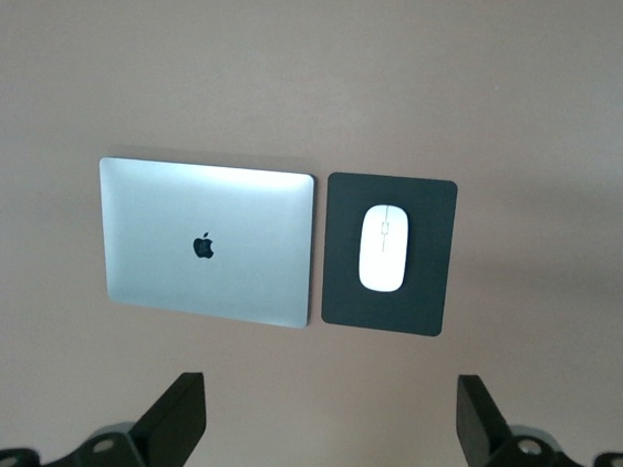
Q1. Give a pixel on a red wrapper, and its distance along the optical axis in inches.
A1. red wrapper not found

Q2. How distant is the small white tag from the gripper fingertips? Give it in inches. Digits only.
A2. not in frame

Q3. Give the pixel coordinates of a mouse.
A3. (x=384, y=248)

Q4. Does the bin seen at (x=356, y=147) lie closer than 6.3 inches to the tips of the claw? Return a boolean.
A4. bin not found

